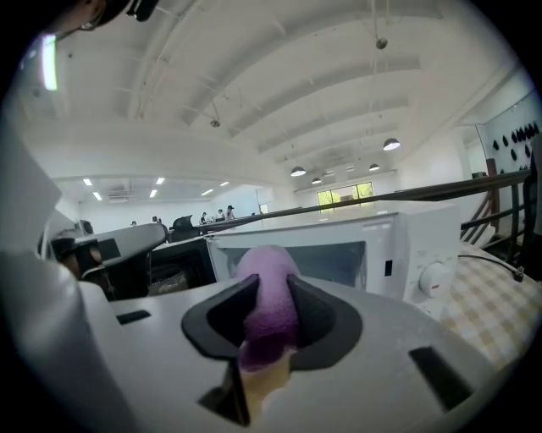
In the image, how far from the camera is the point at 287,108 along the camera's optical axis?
2.870 meters

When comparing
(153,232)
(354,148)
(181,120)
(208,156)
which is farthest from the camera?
(354,148)

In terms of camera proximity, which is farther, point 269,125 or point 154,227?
point 269,125

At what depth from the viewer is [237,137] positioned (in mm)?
3756

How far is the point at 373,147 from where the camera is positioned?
14.251ft

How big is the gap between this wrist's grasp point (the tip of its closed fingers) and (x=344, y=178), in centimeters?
656.5

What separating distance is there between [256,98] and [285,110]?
36.26 inches

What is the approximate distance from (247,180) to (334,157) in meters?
4.234

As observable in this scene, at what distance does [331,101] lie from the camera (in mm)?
2597

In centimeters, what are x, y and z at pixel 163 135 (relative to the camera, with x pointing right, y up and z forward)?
(-256.3, 182.7, 219.5)

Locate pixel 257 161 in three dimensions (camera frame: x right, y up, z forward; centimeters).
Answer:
(-58.3, 207.8, 488.0)

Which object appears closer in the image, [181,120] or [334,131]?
[181,120]

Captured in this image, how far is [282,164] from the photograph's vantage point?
6.045 meters

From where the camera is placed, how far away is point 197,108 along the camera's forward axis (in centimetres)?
211.8

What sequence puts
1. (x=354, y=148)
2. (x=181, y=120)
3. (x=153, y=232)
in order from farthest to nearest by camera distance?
(x=354, y=148) → (x=181, y=120) → (x=153, y=232)

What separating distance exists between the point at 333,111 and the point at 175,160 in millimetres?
4542

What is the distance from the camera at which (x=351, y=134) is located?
3967mm

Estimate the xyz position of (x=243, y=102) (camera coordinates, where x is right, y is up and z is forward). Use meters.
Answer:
(-0.691, 2.636, 2.451)

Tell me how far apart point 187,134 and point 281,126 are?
279.9 cm

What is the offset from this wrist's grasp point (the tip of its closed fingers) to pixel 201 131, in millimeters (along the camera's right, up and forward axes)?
(-1929, 2296, 2794)

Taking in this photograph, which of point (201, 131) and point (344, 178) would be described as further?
point (344, 178)

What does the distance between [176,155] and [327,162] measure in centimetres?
615.0

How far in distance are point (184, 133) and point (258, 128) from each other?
2.184 meters

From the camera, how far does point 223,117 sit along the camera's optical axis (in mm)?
2765

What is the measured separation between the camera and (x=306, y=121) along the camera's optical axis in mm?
3534

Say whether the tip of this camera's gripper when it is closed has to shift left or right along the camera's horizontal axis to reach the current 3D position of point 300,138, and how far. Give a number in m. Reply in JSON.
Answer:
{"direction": "right", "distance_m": 1.018}
